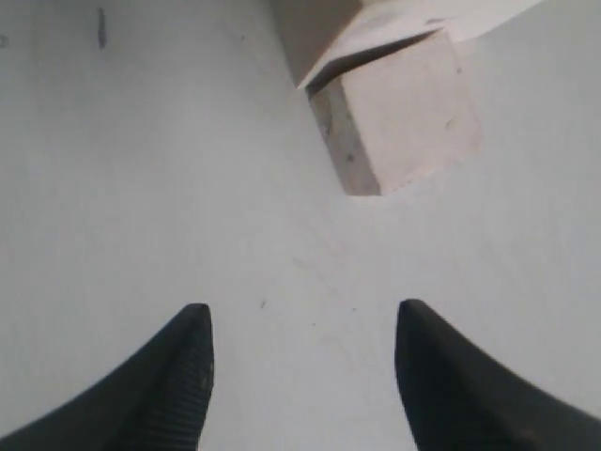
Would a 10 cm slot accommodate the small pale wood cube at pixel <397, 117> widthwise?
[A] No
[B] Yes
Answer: [B]
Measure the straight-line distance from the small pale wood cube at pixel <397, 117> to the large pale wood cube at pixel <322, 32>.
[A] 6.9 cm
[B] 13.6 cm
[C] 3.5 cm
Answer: [C]
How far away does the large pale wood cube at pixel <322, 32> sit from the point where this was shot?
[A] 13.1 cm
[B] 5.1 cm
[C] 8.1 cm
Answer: [A]
